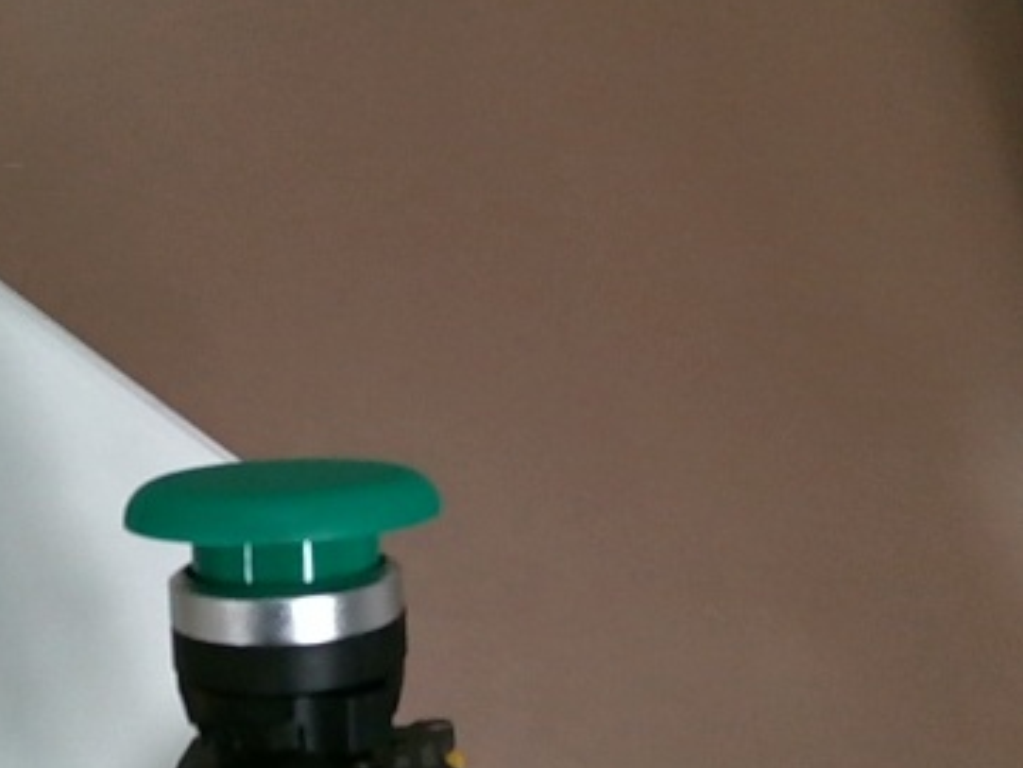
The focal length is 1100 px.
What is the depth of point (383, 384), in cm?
47.5
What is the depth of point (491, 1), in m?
0.496
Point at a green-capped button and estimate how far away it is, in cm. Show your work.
Location: (298, 525)
Opposite edges: (128, 528), (400, 528)
Span in the image = 400 - 128 = 272 px
True span ≈ 3.4 cm
Depth = focal length * true span / span in the image = 1100 * 3.4 / 272 = 13.8 cm
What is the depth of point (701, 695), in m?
0.495
